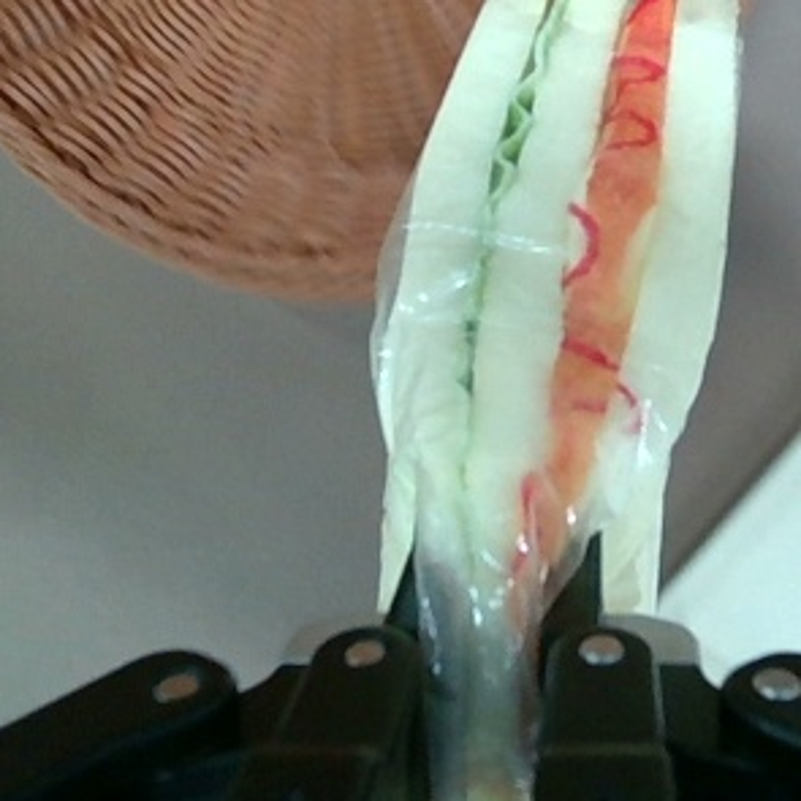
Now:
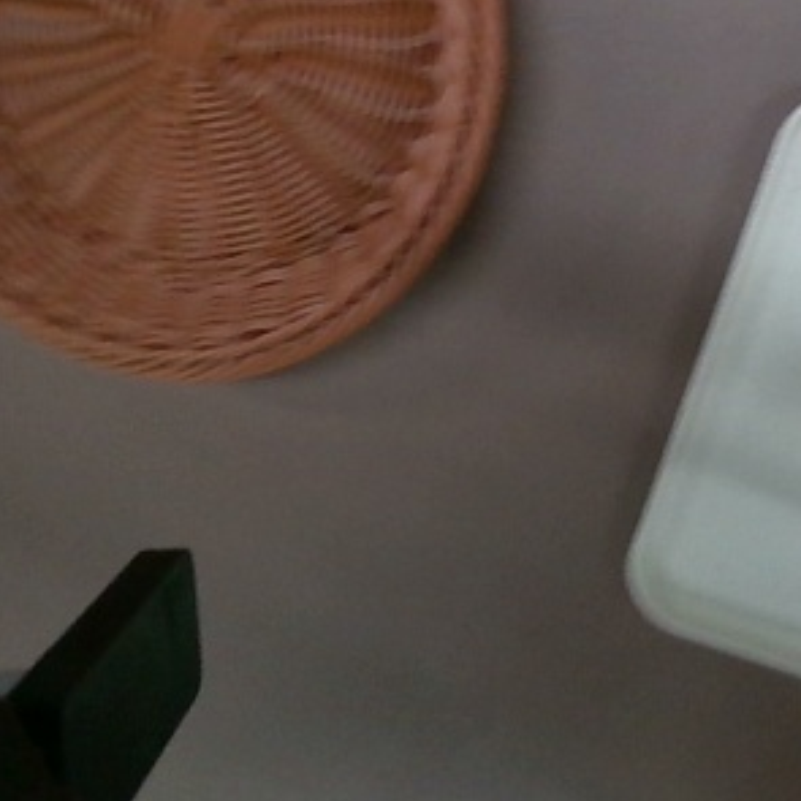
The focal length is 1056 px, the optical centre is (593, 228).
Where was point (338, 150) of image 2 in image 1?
hidden
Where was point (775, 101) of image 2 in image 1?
out of view
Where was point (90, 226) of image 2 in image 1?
[131, 46]
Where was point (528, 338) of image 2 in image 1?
hidden
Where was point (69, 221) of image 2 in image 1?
[105, 31]
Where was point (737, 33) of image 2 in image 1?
out of view
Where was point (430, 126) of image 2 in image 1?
hidden
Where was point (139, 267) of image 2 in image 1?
[180, 115]
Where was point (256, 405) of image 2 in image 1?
[272, 312]
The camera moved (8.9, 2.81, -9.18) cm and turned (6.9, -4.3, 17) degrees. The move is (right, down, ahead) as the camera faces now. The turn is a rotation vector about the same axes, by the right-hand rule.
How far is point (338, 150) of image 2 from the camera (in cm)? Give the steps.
Same point in image 1: hidden, so can't triangulate
Depth by eye ≈ 46.7 cm
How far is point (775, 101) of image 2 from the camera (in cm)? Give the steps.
Same point in image 1: out of view, so can't triangulate
Depth by eye ≈ 45.9 cm
